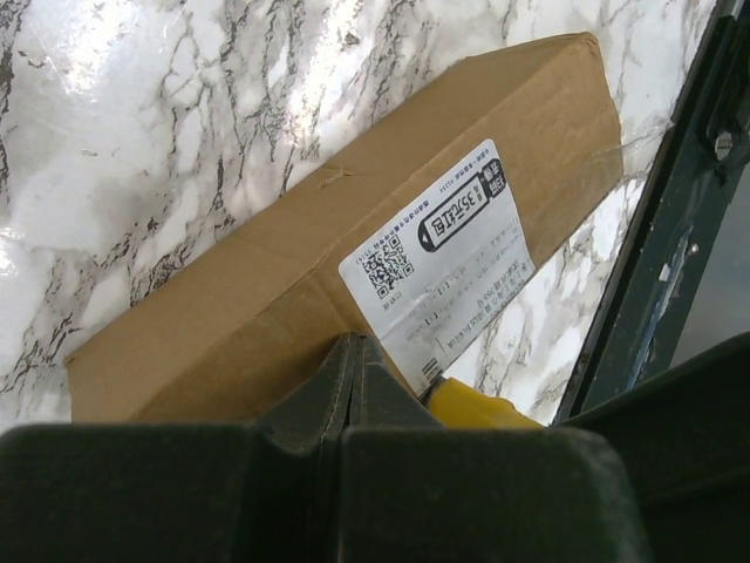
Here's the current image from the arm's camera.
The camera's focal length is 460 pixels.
How far is the white label from the closed-fingertip point along each camera axis (x right, y down, z forward)? Report x, y, z in cm, measured from the fingertips. (2.4, -2.2, 0.8)
